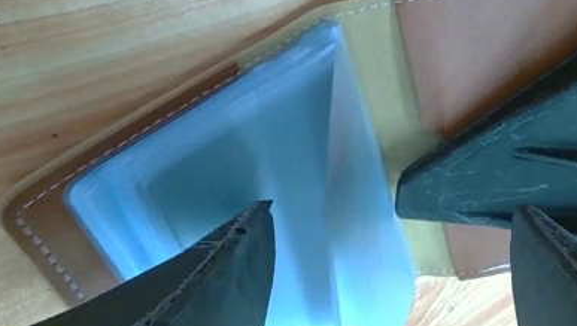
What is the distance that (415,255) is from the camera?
0.19m

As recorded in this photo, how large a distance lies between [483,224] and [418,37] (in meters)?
0.06

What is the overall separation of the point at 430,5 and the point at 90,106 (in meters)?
0.08

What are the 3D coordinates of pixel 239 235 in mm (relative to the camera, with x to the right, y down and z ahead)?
(-8, 13, 121)

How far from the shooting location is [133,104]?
0.480ft

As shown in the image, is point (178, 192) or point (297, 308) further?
point (297, 308)

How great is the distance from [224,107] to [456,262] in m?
0.09

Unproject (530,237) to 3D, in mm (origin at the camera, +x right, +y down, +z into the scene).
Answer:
(47, 15, 122)

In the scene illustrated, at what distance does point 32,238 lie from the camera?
0.481 ft

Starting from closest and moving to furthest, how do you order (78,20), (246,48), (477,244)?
1. (78,20)
2. (246,48)
3. (477,244)

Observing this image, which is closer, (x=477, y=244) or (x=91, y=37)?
(x=91, y=37)

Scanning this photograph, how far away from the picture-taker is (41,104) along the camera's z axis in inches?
5.38

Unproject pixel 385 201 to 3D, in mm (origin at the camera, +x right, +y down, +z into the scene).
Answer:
(27, 11, 179)

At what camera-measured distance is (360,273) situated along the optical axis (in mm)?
181

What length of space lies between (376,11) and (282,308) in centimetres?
8.8

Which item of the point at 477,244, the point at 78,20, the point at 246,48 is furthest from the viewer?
the point at 477,244

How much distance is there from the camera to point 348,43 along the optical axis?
6.30 inches

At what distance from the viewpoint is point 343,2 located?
15.9 centimetres

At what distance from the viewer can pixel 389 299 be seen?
0.19 m

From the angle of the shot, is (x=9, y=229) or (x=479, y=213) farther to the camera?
(x=479, y=213)

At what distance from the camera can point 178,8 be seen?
14.2 centimetres

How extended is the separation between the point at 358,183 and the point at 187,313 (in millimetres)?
90
